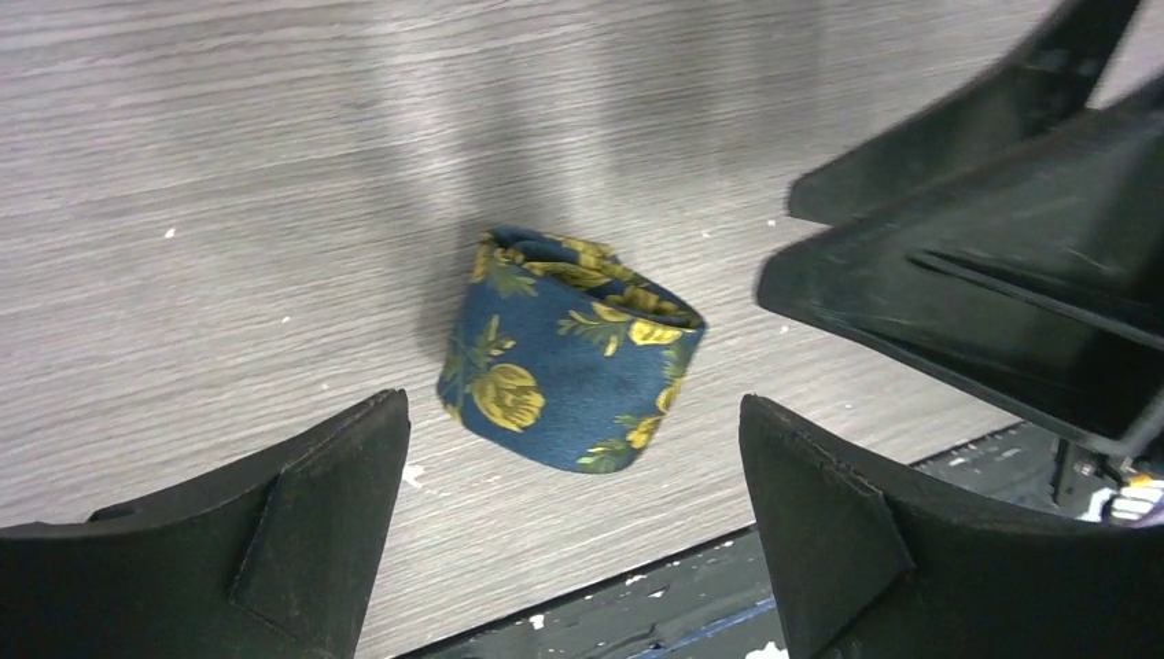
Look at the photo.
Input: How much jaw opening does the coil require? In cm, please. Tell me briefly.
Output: To grasp the coil, the gripper must open about 8 centimetres.
